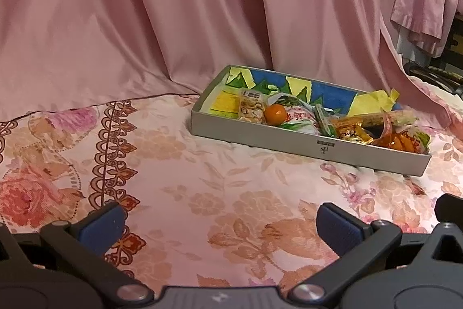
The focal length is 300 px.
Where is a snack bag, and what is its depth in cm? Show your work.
Location: (251, 100)
Edge pixels: (239, 105), (265, 107)
Size in pixels = √((265 − 239)² + (107 − 105)²) = 26 px
Actual size ≈ 3.8 cm
Depth = focal length × actual size ÷ size in pixels = 300 × 3.8 ÷ 26 = 43.8 cm
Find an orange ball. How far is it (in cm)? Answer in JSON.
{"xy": [276, 115], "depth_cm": 42.3}
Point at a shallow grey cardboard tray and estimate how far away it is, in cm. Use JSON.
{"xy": [204, 124], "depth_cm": 40.1}
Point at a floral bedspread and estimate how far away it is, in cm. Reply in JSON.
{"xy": [219, 214], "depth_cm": 28.5}
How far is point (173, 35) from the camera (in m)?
0.529
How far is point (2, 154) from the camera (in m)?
0.290
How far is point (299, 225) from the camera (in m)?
0.281
